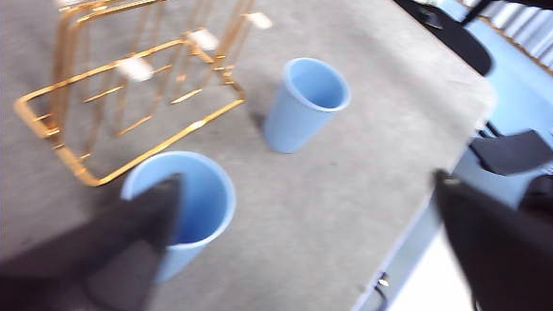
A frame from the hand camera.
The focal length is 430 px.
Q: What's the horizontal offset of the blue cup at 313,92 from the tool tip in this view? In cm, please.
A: right: 0.6 centimeters
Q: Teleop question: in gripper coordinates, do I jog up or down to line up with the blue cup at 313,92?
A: down
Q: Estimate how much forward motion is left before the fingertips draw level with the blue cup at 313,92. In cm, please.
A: 40.0 centimeters
